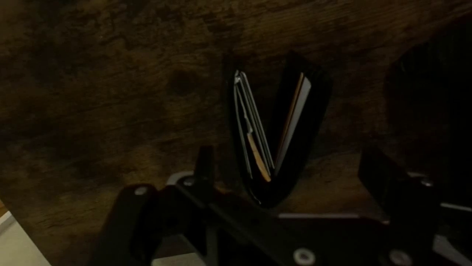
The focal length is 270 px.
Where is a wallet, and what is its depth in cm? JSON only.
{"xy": [304, 137], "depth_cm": 19.4}
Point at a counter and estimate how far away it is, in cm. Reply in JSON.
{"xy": [92, 92], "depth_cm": 27.9}
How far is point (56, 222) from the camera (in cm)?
35.7
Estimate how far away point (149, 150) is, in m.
0.303
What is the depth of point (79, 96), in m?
0.282
